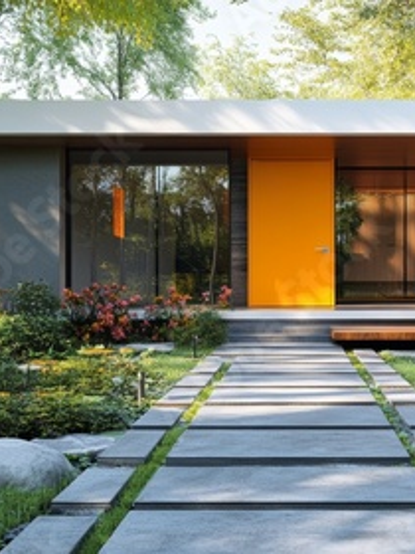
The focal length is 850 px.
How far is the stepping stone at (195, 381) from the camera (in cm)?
778.1
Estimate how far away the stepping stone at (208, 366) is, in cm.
920.7
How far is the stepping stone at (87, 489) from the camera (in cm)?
378.4
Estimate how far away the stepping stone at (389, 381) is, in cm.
779.9
